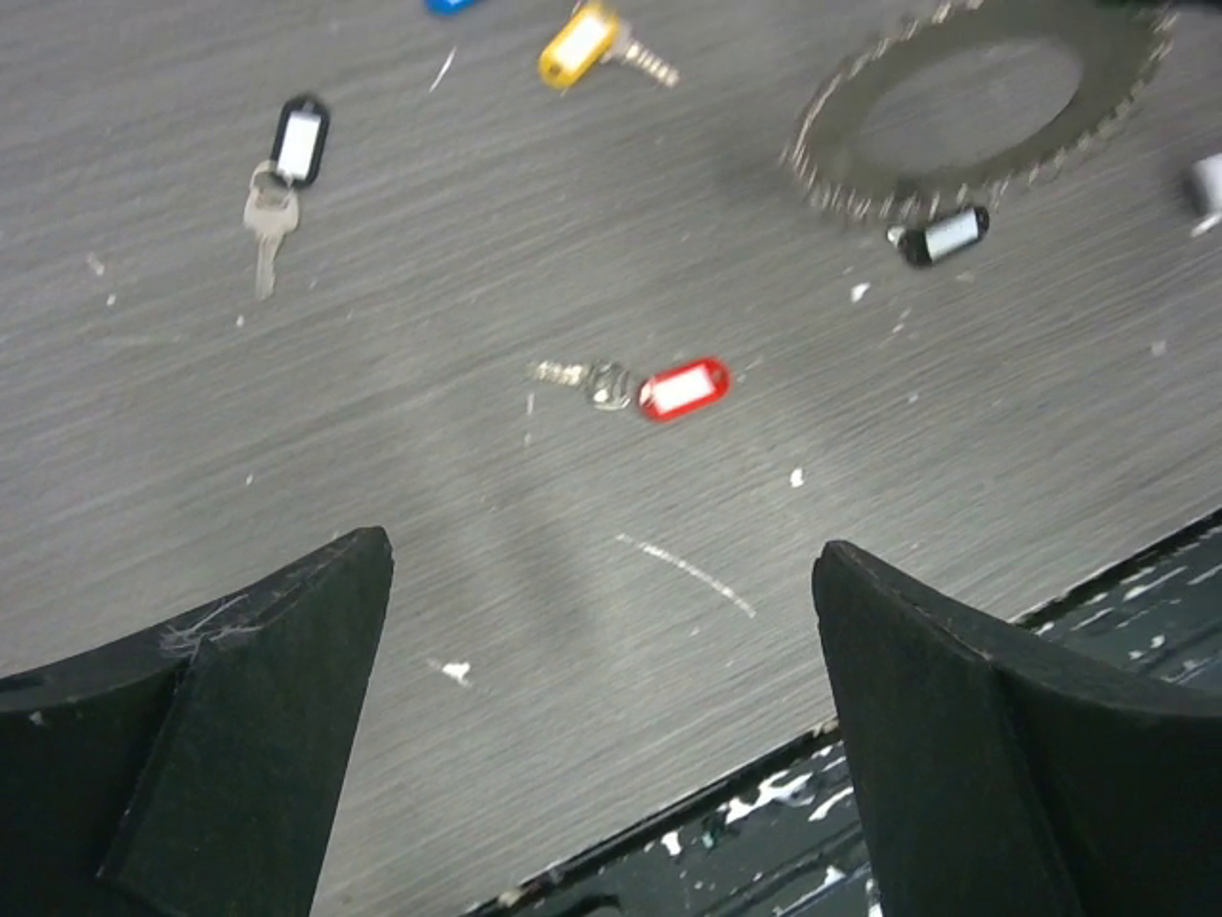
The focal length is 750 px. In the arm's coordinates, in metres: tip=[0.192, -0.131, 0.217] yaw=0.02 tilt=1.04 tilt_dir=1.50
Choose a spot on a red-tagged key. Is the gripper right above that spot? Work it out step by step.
Red-tagged key: pixel (680, 390)
Where the gripper would land: (536, 562)
Gap right in the image ≈ 0.068 m
Gap up in the image ≈ 0.084 m
Image right, in the arm's axes = (cos(yaw), sin(yaw)) = (cos(0.02), sin(0.02)) = (1.000, 0.020)
Image up, in the arm's axes = (-sin(yaw), cos(yaw)) = (-0.020, 1.000)
Move = gap right × image right + gap up × image up = 0.068 × (1.000, 0.020) + 0.084 × (-0.020, 1.000) = (0.066, 0.085) m
New position = tip + move = (0.192, -0.131) + (0.066, 0.085) = (0.258, -0.046) m
Distance to move = √(0.066² + 0.085²) = 0.108 m
Lined up (within 0.02 m)? 0.108 ≥ 0.02, so no
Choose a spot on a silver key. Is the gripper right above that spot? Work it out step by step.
Silver key: pixel (273, 209)
Where the gripper would land: (536, 562)
Gap right in the image ≈ -0.128 m
Gap up in the image ≈ 0.162 m
Image right, in the arm's axes = (cos(yaw), sin(yaw)) = (cos(0.02), sin(0.02)) = (1.000, 0.020)
Image up, in the arm's axes = (-sin(yaw), cos(yaw)) = (-0.020, 1.000)
Move = gap right × image right + gap up × image up = -0.128 × (1.000, 0.020) + 0.162 × (-0.020, 1.000) = (-0.131, 0.159) m
New position = tip + move = (0.192, -0.131) + (-0.131, 0.159) = (0.061, 0.028) m
Distance to move = √((-0.131)² + 0.159²) = 0.206 m
Lined up (within 0.02 m)? 0.206 ≥ 0.02, so no
